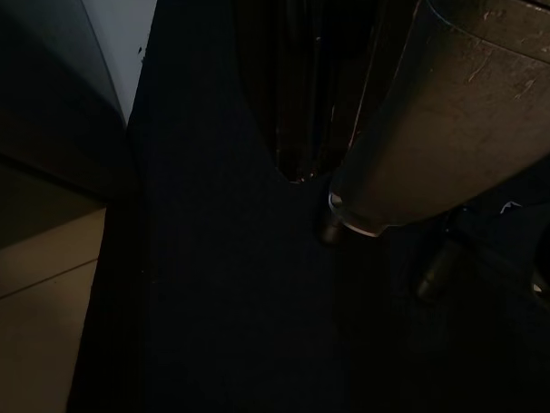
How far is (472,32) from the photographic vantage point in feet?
0.309

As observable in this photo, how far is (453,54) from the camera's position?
0.098 meters

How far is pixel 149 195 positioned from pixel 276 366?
0.353 metres

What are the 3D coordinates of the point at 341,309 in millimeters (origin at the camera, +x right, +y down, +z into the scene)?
(106, 165, 590)

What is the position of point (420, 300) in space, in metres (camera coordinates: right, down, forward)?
(0.231, 0.149, 0.586)

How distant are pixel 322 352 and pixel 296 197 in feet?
0.826

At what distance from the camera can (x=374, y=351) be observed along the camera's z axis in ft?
1.914

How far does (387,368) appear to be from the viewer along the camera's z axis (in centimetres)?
58.2

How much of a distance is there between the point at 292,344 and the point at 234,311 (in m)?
0.106

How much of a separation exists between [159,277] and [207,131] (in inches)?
10.39

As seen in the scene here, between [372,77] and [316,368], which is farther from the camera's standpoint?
[316,368]

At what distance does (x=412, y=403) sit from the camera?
22.76 inches

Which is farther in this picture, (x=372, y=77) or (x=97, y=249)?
(x=97, y=249)

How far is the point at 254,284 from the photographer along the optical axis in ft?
1.975

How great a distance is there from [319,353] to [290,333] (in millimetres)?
55

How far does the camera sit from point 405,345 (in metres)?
0.583

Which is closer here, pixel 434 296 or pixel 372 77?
pixel 372 77

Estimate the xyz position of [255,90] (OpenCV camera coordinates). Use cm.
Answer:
(-0.4, -2.4, 7.5)

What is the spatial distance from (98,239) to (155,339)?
7.64 inches

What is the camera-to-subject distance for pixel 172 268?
613 mm

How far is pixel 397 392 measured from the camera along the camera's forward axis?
22.81 inches
